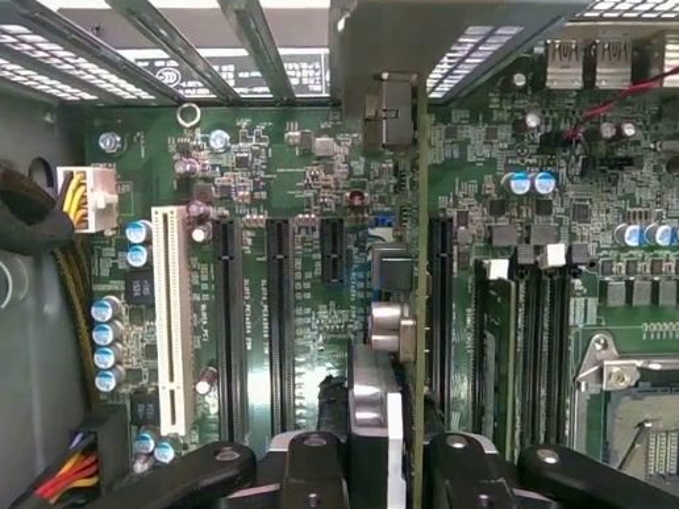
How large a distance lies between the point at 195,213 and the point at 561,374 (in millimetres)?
156

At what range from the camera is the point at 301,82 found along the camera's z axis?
16.7 cm

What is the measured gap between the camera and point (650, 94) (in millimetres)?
183

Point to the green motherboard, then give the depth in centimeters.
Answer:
(257, 183), 20.0 centimeters

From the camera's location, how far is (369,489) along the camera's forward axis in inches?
4.39

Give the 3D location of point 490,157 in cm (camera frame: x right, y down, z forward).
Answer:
(5.9, -3.8, 20.0)

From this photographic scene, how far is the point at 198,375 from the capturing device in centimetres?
20.5

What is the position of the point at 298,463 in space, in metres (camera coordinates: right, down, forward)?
(-0.008, 0.039, 0.098)

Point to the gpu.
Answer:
(386, 261)

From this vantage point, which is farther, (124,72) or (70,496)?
(70,496)

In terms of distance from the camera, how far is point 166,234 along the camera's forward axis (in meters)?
0.191

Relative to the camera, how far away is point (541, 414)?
0.210 m

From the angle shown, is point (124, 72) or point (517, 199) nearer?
point (124, 72)

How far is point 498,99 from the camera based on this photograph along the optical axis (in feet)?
0.646

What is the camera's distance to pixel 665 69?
17.0 centimetres

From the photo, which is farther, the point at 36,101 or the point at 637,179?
the point at 637,179

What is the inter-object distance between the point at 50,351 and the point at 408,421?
13.7cm

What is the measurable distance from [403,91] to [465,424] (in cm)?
14.4

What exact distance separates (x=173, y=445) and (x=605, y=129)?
20.5cm
